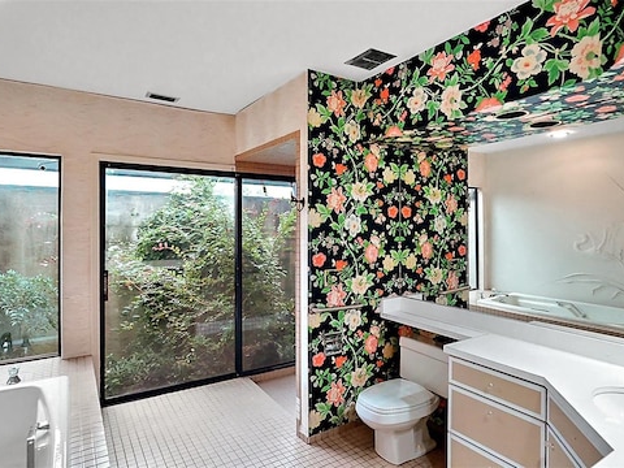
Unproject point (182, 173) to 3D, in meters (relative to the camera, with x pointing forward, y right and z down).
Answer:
(3.64, -1.17, -0.55)

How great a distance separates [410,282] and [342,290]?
1.95ft

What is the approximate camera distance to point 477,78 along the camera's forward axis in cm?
212

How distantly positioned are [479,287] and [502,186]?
0.69m

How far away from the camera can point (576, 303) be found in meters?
2.17

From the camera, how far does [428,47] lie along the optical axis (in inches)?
93.1

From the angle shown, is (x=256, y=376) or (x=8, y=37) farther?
(x=256, y=376)

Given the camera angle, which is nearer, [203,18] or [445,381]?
[203,18]

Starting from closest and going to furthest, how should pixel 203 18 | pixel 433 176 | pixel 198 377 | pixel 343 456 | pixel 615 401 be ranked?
pixel 615 401 → pixel 203 18 → pixel 343 456 → pixel 433 176 → pixel 198 377

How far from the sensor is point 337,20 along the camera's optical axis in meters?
2.07

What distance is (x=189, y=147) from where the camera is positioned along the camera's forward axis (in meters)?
3.61

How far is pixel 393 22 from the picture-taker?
209 cm

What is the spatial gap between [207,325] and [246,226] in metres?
1.00

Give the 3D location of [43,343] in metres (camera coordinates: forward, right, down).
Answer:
(3.18, -2.10, 0.86)

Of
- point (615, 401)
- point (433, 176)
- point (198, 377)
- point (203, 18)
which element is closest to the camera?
point (615, 401)

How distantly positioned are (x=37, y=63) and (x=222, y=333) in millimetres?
2576

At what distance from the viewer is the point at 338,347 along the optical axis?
2852 mm

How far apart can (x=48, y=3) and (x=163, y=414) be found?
110 inches

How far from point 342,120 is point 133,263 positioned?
2137 millimetres

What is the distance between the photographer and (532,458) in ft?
5.69

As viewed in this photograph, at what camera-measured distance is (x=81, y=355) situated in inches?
126

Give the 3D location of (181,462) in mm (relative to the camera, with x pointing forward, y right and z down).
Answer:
(2524, -816, 1428)

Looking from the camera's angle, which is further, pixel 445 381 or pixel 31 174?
pixel 31 174
